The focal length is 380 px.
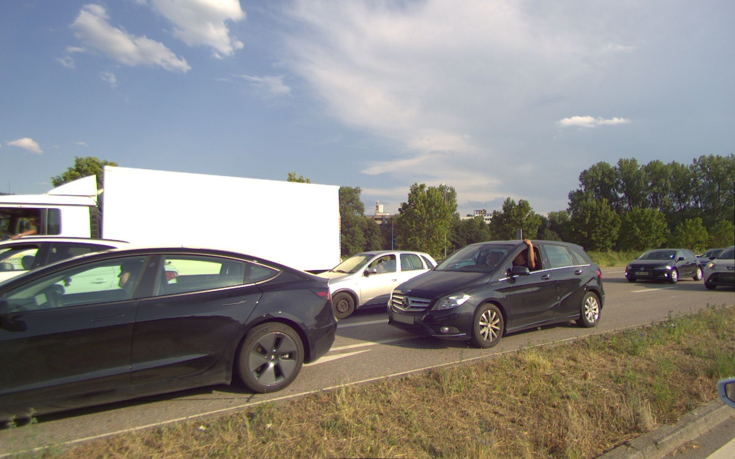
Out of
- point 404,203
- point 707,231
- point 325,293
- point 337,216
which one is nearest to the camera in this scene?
point 325,293

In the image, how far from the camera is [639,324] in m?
6.23

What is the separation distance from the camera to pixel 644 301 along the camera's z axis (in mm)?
9656

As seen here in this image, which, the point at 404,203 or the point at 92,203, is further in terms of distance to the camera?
the point at 404,203

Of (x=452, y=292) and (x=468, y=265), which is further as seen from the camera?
(x=468, y=265)

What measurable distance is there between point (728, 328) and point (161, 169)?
11642 millimetres

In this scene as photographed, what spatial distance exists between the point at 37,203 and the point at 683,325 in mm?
12474

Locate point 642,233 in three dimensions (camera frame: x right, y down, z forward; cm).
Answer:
(4612, 25, 6388)

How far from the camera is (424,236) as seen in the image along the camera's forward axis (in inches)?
1673

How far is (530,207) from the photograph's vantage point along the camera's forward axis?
49.0 metres

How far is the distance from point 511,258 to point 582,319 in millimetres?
1735

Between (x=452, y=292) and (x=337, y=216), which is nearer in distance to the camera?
(x=452, y=292)

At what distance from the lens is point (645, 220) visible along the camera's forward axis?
62.7 m

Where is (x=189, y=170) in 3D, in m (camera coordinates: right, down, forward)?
(-4.65, -1.52, 9.70)

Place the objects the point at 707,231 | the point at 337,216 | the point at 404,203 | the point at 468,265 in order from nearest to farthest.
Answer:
the point at 468,265, the point at 337,216, the point at 404,203, the point at 707,231

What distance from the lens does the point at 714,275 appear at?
13.0 meters

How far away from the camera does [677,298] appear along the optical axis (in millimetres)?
10245

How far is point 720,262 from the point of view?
12.8 metres

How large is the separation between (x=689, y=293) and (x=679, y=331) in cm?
763

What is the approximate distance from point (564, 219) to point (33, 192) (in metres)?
62.5

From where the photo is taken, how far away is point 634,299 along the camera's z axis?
10.0m

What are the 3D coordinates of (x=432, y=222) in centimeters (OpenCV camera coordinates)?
(662, -98, 4044)

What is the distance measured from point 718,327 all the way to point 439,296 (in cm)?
441
